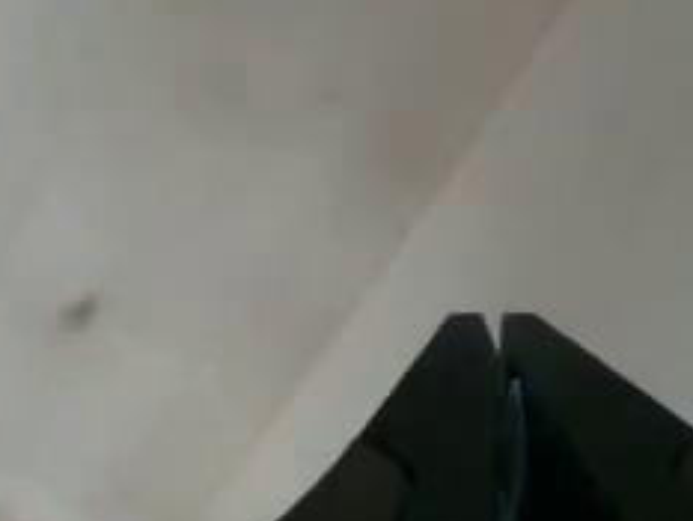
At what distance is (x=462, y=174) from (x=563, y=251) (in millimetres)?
17

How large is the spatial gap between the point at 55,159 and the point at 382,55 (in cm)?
4.6

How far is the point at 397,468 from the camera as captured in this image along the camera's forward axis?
7.0 cm

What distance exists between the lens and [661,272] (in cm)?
12.7

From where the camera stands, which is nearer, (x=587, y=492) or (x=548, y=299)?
(x=587, y=492)

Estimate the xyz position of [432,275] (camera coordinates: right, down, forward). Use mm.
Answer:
(12, 2, 131)

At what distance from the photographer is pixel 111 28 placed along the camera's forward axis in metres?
0.119

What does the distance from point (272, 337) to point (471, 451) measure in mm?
69

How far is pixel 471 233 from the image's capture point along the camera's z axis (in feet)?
0.417

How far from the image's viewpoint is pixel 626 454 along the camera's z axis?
7.1 cm

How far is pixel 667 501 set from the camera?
0.210 feet

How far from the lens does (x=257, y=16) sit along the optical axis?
0.116 meters

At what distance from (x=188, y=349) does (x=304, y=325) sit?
0.018m

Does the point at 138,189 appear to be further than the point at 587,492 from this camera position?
Yes

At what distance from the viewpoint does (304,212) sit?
0.128 m

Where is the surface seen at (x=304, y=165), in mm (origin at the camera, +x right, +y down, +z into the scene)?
(-5, -13, 125)

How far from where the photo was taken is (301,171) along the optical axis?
12.5 cm

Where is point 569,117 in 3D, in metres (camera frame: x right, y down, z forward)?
(0.028, -0.018, 0.118)
